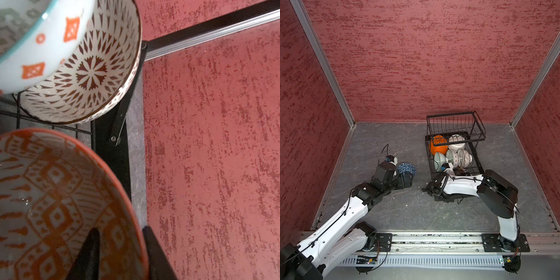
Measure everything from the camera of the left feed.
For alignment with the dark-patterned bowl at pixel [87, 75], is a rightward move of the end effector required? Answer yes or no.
no

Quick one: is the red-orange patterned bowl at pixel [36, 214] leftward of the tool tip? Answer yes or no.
yes

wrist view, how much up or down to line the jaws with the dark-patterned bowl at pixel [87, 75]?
5.6 cm up in the tool frame.

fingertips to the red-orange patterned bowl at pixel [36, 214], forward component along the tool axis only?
About 2.9 cm.

